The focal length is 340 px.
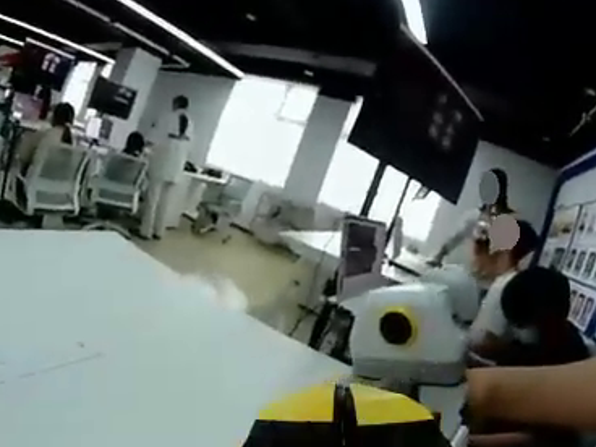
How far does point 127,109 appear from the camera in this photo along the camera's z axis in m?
3.29

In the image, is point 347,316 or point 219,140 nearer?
point 347,316

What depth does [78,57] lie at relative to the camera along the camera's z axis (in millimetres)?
5064

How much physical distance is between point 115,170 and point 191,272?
1.23 meters

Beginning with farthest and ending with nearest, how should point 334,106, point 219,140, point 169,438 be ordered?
point 219,140
point 334,106
point 169,438

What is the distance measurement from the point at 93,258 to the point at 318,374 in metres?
0.72

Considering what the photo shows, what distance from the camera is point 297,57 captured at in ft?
14.08

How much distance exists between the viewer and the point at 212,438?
43.3cm

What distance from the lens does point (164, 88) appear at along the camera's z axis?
604.0 cm

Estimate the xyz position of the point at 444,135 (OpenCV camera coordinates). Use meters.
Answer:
(0.448, -0.277, 0.971)

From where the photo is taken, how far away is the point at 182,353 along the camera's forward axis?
0.63 metres

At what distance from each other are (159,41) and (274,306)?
16.623ft

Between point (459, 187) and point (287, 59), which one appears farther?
point (287, 59)

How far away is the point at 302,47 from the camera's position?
417.8 cm

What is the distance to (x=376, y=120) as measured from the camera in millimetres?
789

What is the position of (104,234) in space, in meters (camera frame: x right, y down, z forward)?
(-0.711, 0.036, 1.112)

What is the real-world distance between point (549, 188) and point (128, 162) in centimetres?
511.5

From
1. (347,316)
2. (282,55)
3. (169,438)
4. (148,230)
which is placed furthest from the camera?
(282,55)

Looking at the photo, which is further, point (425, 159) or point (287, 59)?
point (287, 59)

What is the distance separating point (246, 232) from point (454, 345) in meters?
5.33

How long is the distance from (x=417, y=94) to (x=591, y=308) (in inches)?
89.90

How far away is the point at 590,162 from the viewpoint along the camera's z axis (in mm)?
2579

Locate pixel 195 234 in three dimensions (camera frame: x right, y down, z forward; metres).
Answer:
(-1.410, 0.140, 4.550)
